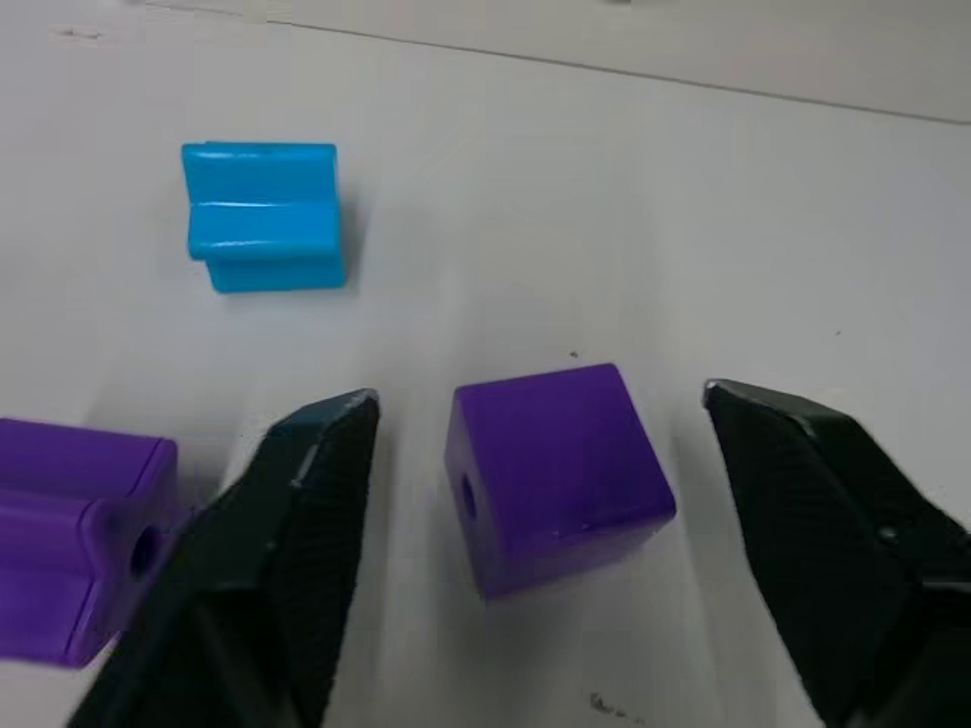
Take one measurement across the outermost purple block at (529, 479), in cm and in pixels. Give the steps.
Real size ≈ 3.6 cm
Edge pixels: (455, 498), (652, 449)
Size in the image = sqrt((652 - 455)^2 + (498 - 449)^2) = 203 px
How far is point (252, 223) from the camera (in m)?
0.123
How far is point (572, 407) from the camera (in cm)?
10.0
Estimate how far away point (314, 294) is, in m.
0.141
